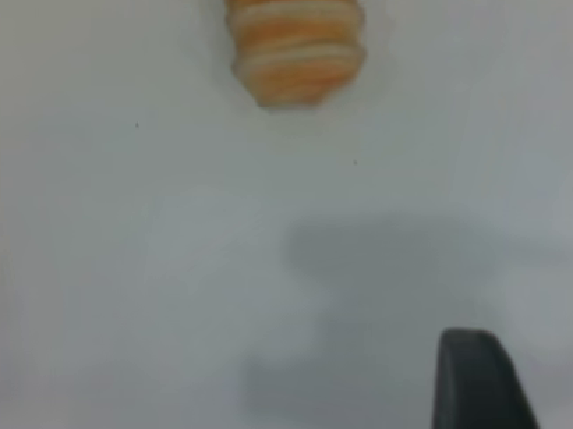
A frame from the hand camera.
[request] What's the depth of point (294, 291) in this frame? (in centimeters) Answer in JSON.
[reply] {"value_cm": 40.7}
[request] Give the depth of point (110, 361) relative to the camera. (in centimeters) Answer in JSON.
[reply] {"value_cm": 40.0}
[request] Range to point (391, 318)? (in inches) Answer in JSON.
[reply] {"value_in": 16.1}
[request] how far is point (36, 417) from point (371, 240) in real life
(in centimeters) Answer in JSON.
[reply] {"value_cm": 17.7}
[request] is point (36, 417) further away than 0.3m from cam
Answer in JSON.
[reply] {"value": true}
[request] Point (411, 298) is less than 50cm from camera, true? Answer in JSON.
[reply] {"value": true}
